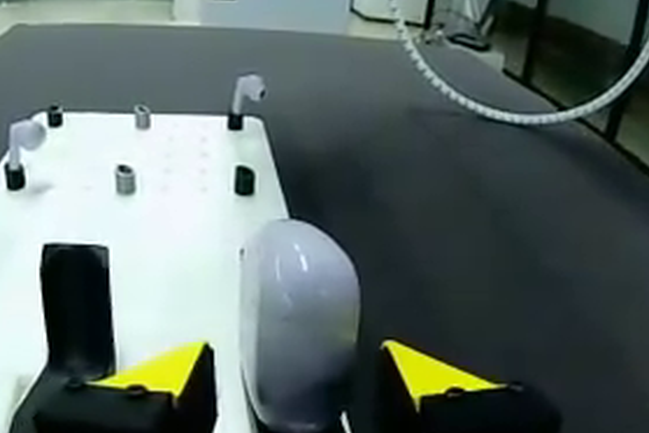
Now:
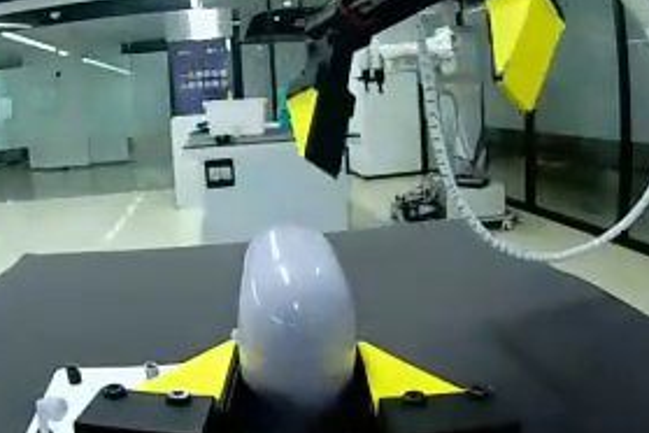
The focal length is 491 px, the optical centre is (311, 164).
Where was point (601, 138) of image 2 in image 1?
[609, 38]
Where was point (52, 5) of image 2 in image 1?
out of view
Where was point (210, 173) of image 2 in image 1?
out of view
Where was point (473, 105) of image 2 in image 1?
out of view
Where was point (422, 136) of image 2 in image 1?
out of view
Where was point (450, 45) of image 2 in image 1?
out of view
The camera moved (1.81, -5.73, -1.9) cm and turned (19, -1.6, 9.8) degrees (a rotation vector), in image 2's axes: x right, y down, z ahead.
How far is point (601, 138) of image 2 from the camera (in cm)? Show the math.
Same point in image 1: (609, 38)
Lens distortion: too large to triangulate
Depth ≈ 254.4 cm
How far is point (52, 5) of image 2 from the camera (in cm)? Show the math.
Same point in image 1: out of view, so can't triangulate
Depth ≈ 436.1 cm
